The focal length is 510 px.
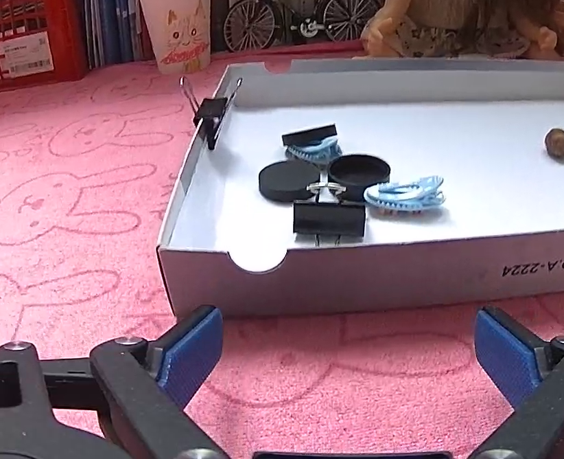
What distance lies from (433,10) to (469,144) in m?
0.193

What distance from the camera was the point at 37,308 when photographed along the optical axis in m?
0.210

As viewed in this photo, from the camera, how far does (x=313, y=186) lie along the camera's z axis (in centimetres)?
25.7

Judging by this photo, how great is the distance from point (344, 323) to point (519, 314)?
0.226ft

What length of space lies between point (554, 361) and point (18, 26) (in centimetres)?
56.9

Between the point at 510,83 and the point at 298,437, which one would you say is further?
the point at 510,83

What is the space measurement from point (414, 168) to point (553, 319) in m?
0.133

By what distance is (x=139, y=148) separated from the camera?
33.8cm

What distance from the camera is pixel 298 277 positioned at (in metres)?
0.178

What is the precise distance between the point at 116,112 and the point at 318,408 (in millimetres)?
321

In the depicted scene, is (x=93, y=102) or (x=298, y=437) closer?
(x=298, y=437)

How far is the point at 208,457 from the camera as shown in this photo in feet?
0.213

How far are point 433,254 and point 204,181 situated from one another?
0.133 m

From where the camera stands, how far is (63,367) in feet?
0.319

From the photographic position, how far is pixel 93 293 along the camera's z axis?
0.716 feet

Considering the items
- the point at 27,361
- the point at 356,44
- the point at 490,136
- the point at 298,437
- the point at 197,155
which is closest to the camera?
the point at 27,361

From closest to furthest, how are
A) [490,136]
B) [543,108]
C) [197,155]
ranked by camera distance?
1. [197,155]
2. [490,136]
3. [543,108]

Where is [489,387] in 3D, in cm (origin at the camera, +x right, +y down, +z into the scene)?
(6.9, 5.6, 16.0)

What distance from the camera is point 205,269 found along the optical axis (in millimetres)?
178

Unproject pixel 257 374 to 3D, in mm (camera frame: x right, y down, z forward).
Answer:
(-9, 51, 177)

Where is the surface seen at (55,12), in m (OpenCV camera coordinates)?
(-0.244, -0.217, 0.464)

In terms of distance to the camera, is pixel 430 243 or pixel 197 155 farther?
pixel 197 155

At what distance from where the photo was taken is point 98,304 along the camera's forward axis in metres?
0.212
